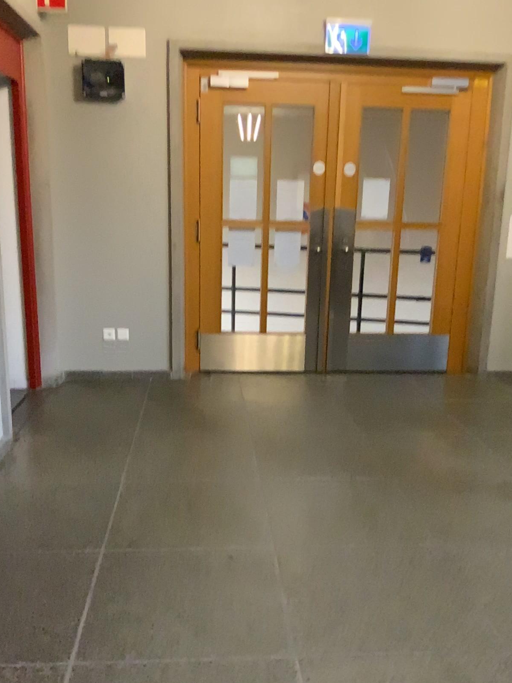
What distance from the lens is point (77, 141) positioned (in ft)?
15.8

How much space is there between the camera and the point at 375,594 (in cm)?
246

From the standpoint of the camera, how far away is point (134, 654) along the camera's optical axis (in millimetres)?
2095

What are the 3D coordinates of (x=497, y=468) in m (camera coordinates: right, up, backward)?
(1.30, -0.69, -3.64)

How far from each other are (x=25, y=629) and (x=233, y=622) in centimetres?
68

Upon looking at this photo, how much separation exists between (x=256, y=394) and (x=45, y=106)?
249 centimetres

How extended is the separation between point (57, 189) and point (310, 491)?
2.90 meters

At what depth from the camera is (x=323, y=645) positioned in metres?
2.17

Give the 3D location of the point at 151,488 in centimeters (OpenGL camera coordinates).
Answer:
(-51, -71, -326)

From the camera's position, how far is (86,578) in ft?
8.22

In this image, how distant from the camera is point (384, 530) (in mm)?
2937

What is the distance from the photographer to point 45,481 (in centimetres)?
333

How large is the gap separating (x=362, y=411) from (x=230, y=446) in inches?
44.7

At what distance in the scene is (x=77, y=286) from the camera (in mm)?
4951

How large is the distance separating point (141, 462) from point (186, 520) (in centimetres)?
70

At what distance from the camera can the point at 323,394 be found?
194 inches

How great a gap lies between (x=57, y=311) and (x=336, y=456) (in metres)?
2.38

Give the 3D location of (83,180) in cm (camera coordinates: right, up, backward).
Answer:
(-123, 115, -488)
